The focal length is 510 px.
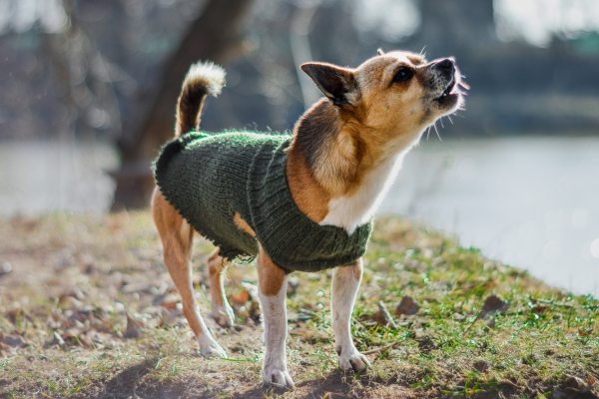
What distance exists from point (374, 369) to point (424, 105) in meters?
1.33

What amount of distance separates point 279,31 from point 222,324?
35.7 ft

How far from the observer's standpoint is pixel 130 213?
7242 mm

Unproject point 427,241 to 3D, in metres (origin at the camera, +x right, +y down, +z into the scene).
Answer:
(1.28, 0.42, 5.09)

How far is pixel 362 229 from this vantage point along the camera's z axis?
2.61 m

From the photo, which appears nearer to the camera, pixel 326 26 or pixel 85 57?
pixel 85 57

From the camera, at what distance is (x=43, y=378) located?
259 cm

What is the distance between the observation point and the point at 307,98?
7.47m

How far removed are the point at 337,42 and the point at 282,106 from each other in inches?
194

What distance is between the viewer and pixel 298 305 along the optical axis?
3.52m

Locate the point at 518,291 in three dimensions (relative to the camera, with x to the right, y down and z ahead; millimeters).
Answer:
(1471, 620, 3414)

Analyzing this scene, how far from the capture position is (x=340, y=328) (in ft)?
8.75

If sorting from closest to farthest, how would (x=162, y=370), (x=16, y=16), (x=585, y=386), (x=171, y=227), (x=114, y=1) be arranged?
1. (x=585, y=386)
2. (x=162, y=370)
3. (x=171, y=227)
4. (x=16, y=16)
5. (x=114, y=1)

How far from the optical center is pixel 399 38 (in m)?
11.8

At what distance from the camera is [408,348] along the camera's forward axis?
2.73 m

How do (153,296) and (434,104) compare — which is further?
(153,296)

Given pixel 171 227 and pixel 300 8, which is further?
pixel 300 8

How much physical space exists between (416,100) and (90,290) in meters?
3.27

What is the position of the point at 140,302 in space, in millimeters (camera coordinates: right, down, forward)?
(-1262, 819, 4031)

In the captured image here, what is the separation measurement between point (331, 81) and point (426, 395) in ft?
5.02

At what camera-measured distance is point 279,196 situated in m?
2.46

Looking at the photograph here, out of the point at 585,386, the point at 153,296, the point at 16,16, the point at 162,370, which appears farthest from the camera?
the point at 16,16

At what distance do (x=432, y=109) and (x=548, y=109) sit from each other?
730 inches
